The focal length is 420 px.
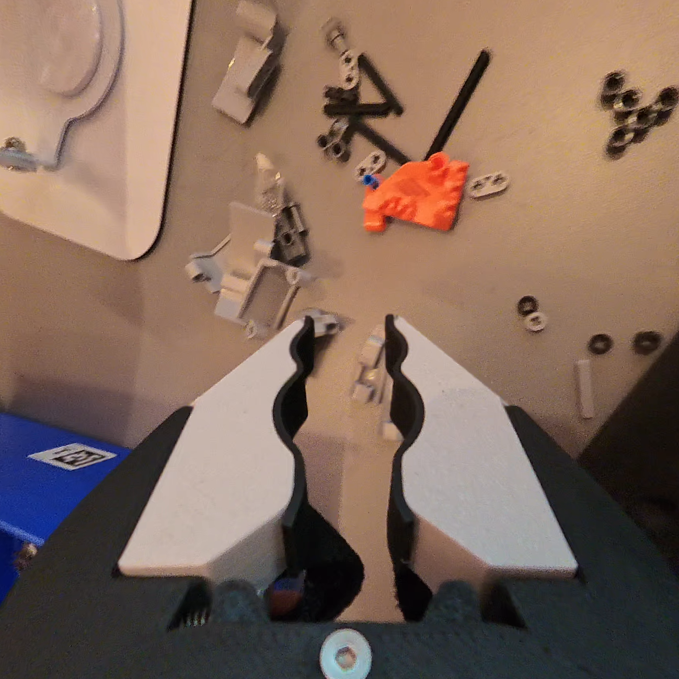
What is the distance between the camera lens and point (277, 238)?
0.216 meters

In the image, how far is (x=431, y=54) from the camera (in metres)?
0.183

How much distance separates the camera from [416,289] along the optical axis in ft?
0.636

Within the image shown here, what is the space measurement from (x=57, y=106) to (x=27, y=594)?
30.3cm

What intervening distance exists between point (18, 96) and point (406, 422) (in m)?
0.341

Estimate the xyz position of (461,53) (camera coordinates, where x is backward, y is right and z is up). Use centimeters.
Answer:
(-17.8, 5.0, 11.5)

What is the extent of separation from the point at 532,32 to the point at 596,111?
0.039 metres

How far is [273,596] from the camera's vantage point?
136 millimetres

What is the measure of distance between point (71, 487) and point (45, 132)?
219 mm

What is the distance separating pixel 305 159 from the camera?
0.212 metres

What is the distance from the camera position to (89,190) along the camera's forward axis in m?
0.273

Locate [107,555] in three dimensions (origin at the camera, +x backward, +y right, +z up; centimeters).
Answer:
(-6.3, -3.5, -3.3)

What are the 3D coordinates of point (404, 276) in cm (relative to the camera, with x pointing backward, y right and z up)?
(-19.6, 3.1, 2.8)

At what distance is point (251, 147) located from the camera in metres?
0.224

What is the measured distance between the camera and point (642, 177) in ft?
0.507

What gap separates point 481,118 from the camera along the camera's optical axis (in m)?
0.176
